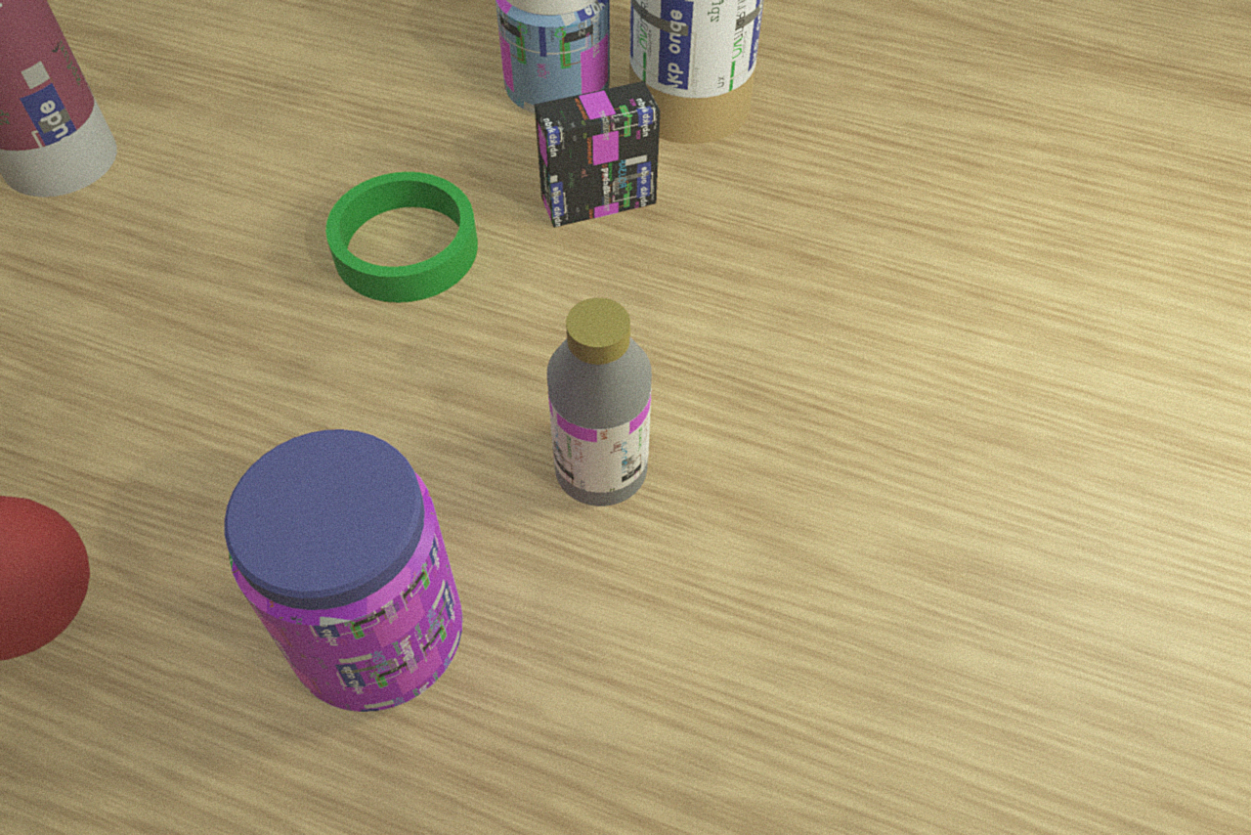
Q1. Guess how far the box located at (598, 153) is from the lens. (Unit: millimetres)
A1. 666 millimeters

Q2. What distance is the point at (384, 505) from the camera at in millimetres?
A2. 439 millimeters

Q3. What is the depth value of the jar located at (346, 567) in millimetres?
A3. 422 millimeters

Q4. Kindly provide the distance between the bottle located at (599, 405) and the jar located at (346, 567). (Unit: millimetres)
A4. 147 millimeters

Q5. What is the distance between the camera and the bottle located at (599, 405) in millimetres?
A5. 511 millimeters

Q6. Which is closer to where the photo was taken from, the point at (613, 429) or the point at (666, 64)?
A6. The point at (613, 429)

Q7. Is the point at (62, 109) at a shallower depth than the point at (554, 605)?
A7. No

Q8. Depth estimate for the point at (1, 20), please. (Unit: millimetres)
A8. 622 millimeters

